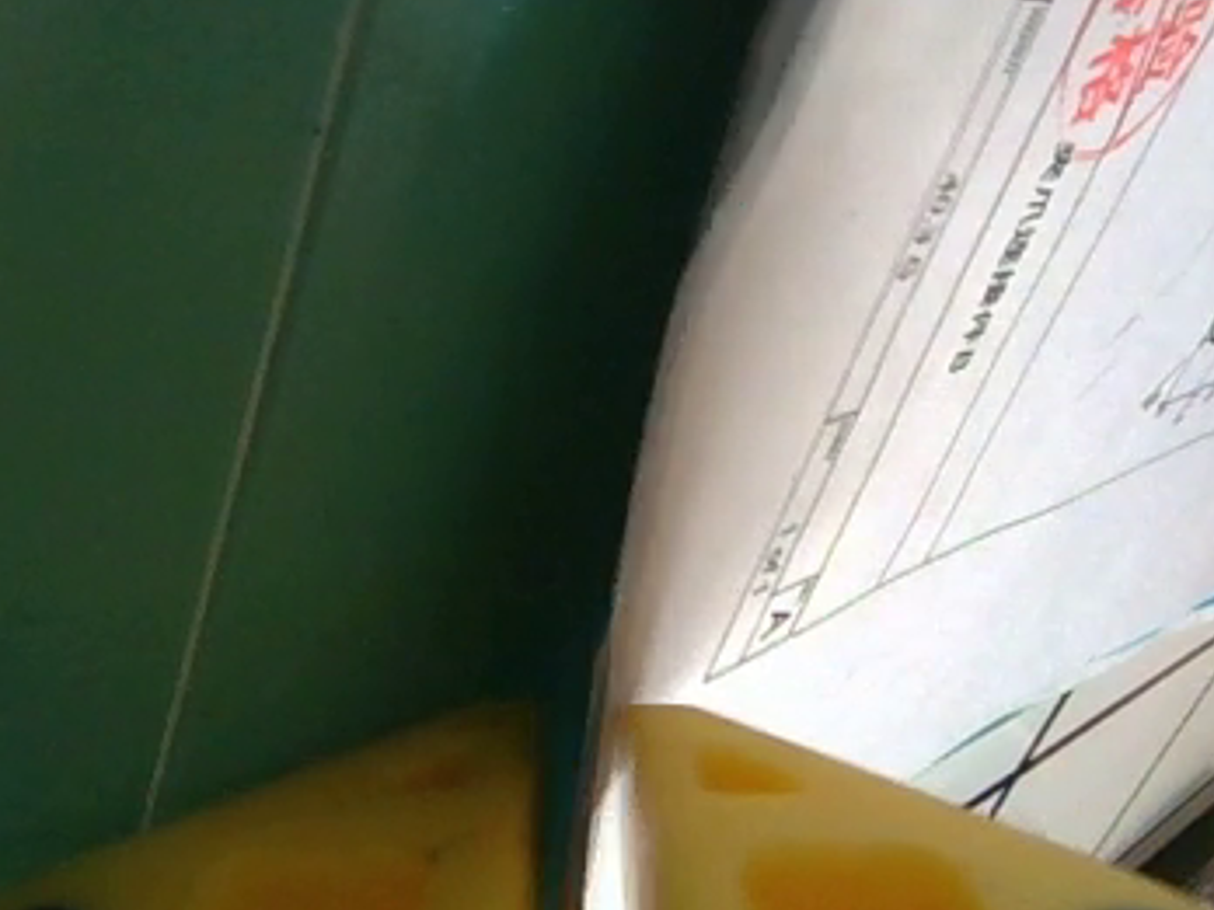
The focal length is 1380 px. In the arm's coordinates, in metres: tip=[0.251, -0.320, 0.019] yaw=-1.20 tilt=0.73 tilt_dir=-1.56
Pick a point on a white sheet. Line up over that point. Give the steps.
White sheet: at (1132, 120)
Where the gripper would land: (504, 679)
Error right in the image: about 0.060 m
Error up in the image: about 0.025 m
Image right, in the arm's axes = (cos(yaw), sin(yaw)) = (cos(-1.20), sin(-1.20)) = (0.362, -0.932)
Image up, in the arm's axes = (-sin(yaw), cos(yaw)) = (0.932, 0.362)
Move = error right * image right + error up * image up = 0.060 * (0.362, -0.932) + 0.025 * (0.932, 0.362) = (0.045, -0.047) m
Goal = tip + move = (0.251, -0.320) + (0.045, -0.047) = (0.296, -0.367) m
Length of the move = sqrt(0.045^2 + (-0.047)^2) = 0.065 m
Lined up to begin with (within 0.02 m)? 0.065 >= 0.02, so no
